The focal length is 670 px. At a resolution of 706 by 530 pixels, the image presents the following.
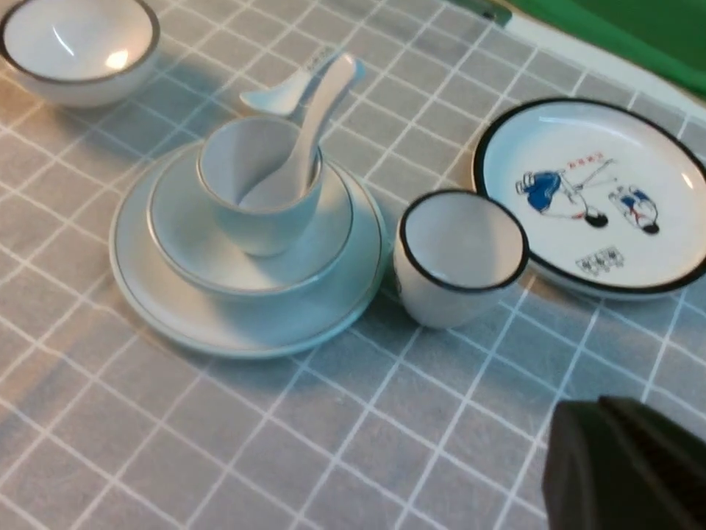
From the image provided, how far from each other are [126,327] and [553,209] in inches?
12.45

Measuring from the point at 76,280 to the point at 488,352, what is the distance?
0.271 meters

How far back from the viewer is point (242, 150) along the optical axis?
0.402 metres

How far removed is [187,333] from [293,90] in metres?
0.227

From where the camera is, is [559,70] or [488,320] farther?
[559,70]

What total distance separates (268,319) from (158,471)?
0.352 ft

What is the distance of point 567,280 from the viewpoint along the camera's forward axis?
0.456 metres

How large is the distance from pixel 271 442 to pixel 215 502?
0.147 ft

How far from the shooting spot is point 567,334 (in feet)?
1.487

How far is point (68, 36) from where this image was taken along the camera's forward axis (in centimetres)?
50.8

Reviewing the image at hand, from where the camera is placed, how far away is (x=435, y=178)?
0.512 metres

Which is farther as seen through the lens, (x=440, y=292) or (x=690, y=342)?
(x=690, y=342)

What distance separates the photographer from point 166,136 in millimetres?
500

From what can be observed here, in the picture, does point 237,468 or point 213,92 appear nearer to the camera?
point 237,468

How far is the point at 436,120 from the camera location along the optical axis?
545mm

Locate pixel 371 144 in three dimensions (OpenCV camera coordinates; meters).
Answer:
(0.015, -0.094, 0.521)

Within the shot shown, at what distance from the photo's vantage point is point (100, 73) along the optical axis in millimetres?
497

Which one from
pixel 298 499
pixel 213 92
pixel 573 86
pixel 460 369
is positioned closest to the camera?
pixel 298 499

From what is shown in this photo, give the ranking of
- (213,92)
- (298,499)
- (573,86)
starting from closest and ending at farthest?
(298,499) < (213,92) < (573,86)

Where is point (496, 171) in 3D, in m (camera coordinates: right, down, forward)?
(0.109, -0.071, 0.511)

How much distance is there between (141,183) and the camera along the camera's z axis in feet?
1.502

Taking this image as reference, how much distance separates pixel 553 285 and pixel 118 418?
0.990ft

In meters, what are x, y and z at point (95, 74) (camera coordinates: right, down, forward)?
(-0.189, -0.140, 0.496)
